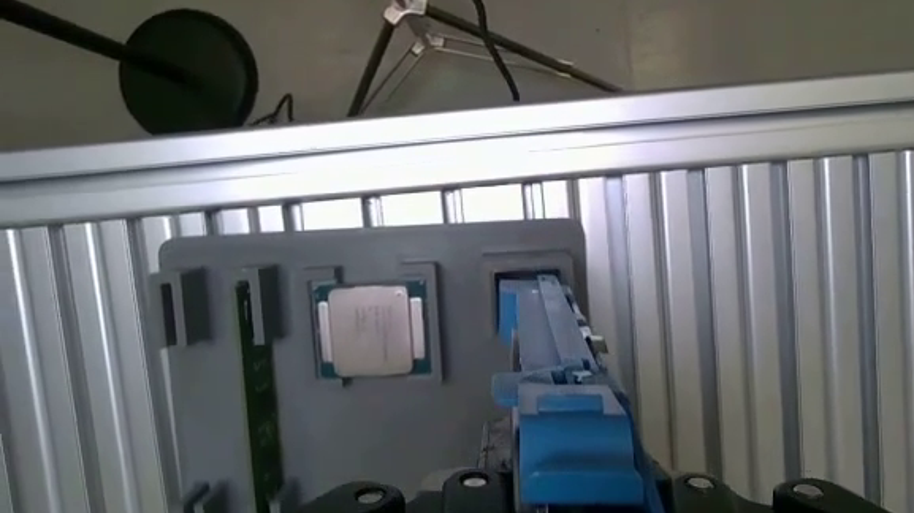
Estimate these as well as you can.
With the gripper opened to 1.6 centimeters, will the small square white-topped chip fit between the fingers? True or false?
Answer: false
please estimate depth for the small square white-topped chip
Report lengths in centimeters. A rough figure will do.
Answer: 29 centimeters
